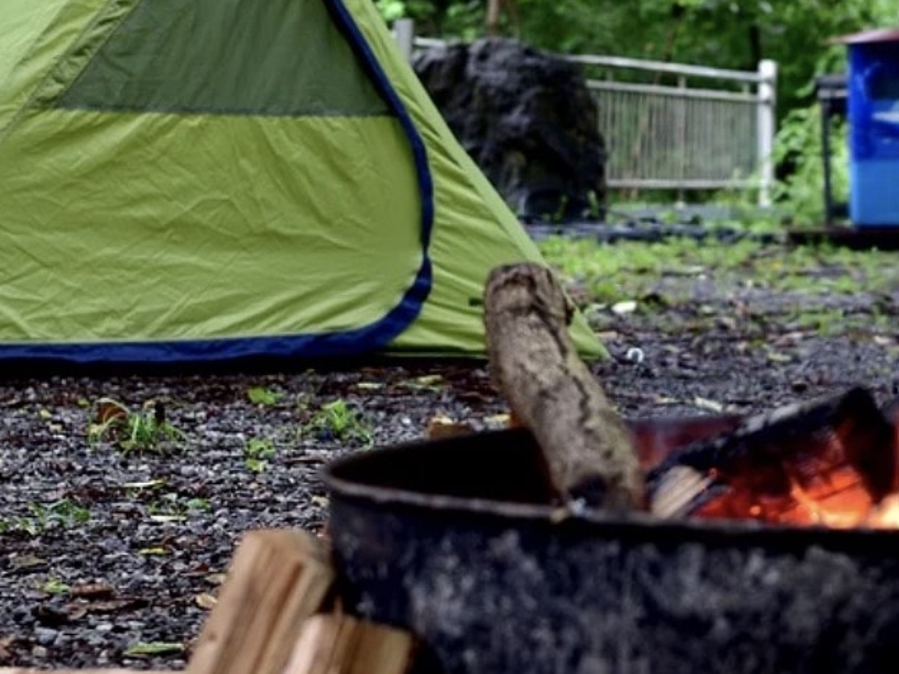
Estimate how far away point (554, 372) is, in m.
2.467
